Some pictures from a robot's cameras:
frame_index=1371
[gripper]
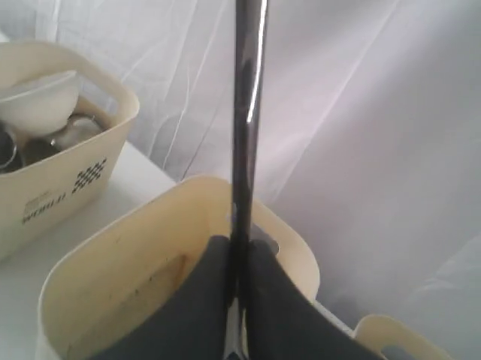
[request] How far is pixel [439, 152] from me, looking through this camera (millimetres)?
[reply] 464 mm.
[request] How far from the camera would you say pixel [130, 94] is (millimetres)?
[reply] 483 mm.
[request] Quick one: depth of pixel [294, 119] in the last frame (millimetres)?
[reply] 546 mm.
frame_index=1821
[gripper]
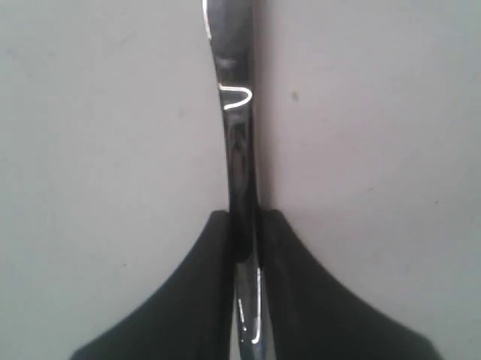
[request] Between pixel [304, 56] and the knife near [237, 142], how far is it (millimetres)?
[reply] 33 mm.
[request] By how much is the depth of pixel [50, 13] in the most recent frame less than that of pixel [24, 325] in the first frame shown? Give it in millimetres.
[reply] 271 mm.
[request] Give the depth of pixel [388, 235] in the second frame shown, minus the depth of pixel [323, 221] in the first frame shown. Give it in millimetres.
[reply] -457 mm.
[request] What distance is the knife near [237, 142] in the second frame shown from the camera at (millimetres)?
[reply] 117 mm.
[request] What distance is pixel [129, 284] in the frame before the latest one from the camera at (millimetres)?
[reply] 429 mm.
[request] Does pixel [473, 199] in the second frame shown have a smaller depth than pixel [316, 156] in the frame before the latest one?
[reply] Yes.
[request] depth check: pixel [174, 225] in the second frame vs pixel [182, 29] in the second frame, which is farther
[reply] Pixel [174, 225] in the second frame.
